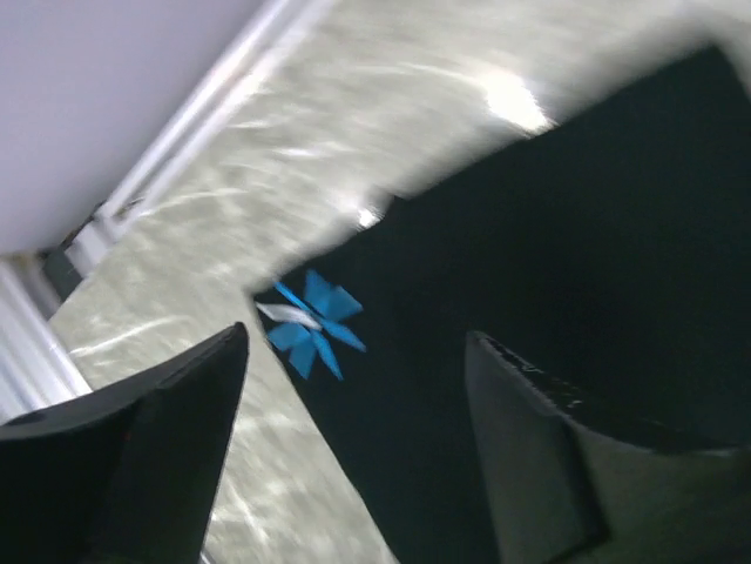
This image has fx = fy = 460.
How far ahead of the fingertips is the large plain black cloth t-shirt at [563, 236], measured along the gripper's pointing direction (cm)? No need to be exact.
7
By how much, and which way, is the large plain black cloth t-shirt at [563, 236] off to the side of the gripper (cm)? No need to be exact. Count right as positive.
+9
